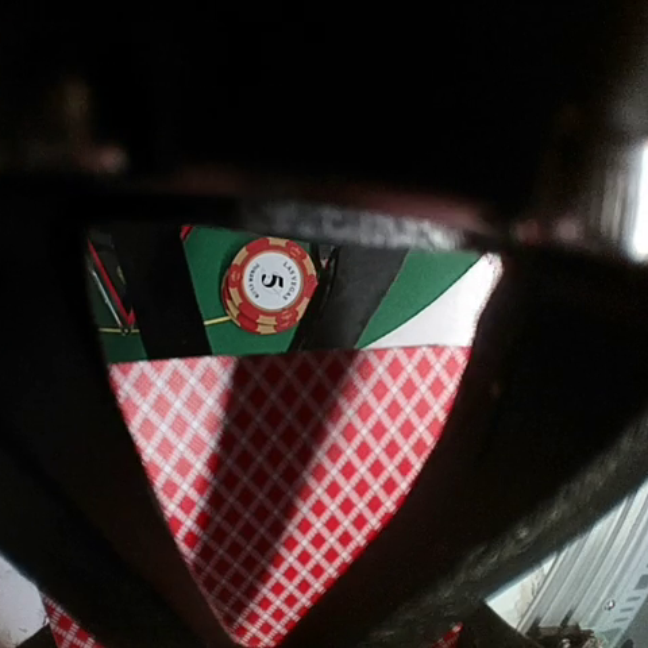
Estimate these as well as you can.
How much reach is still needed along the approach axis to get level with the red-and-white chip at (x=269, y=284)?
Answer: 0.133 meters
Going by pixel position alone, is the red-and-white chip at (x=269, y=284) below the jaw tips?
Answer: no
